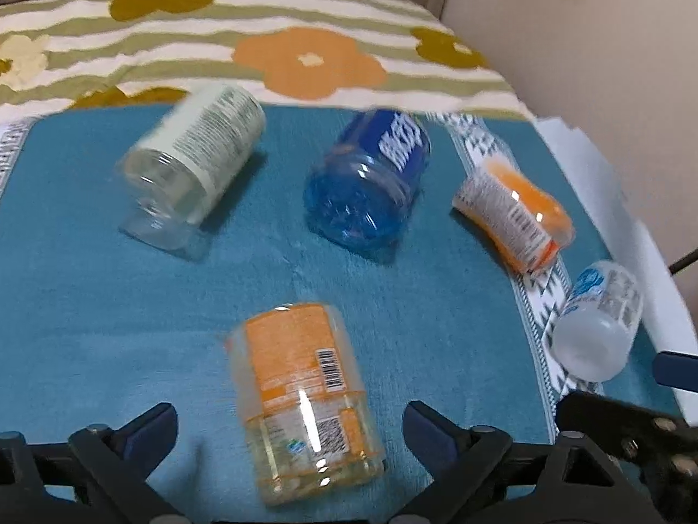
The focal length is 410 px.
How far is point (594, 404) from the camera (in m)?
0.111
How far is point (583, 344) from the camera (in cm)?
22.1
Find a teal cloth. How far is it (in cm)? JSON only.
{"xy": [84, 324], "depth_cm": 22.0}
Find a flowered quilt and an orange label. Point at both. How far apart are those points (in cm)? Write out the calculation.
Flowered quilt: at (314, 41), depth ~ 70.1 cm
Orange label: at (293, 354), depth ~ 16.5 cm
Gap in the image plane ~ 58.4 cm
Depth gap = 70.1 - 16.5 = 53.6 cm
Distance = sqrt(gap in the image plane**2 + depth gap**2) = sqrt(58.4**2 + 53.6**2) = 79.3 cm
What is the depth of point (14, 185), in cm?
25.7
